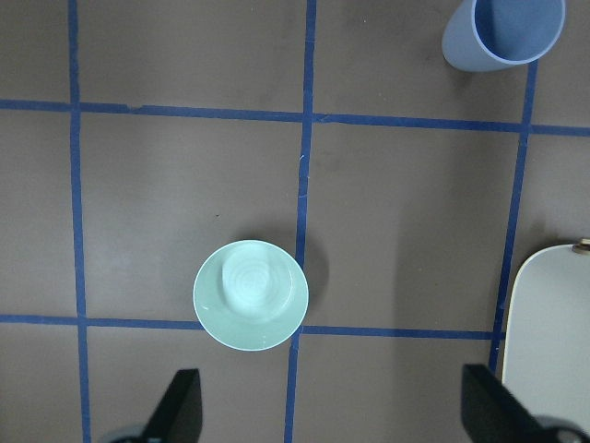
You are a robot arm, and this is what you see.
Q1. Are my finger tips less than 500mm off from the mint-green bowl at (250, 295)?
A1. Yes

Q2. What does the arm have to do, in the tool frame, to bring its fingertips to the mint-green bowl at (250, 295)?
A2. Left: 66mm, down: 63mm, forward: 324mm

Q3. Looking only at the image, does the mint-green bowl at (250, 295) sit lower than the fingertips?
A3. No

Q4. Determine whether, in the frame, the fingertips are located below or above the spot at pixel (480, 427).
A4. Above

